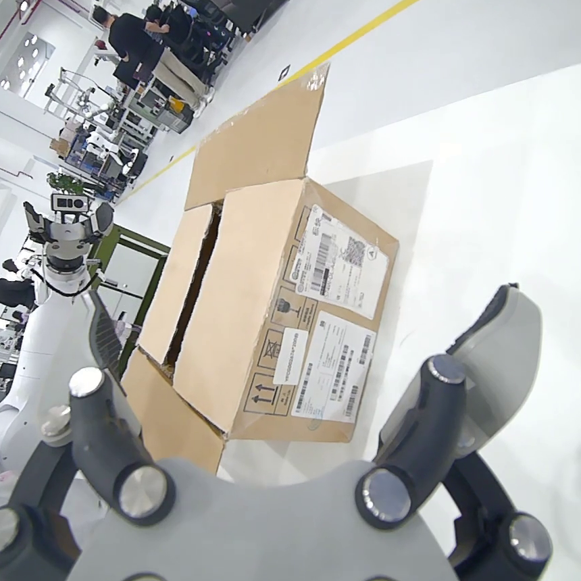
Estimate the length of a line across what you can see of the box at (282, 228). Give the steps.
Physical size ≈ 34.1 cm
Edge pixels: (230, 438), (322, 68)
Size in the image = sqrt((322 - 230)^2 + (438 - 68)^2) = 381 px
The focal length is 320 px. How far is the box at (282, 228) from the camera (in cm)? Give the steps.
Depth = focal length * physical size / size in the image = 320 * 34.1 / 381 = 28.6 cm
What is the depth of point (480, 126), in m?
0.339
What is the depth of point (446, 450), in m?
0.062
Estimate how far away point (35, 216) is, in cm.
50.8
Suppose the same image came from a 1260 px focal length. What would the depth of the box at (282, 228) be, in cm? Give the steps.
Depth = focal length * physical size / size in the image = 1260 * 34.1 / 381 = 112.8 cm
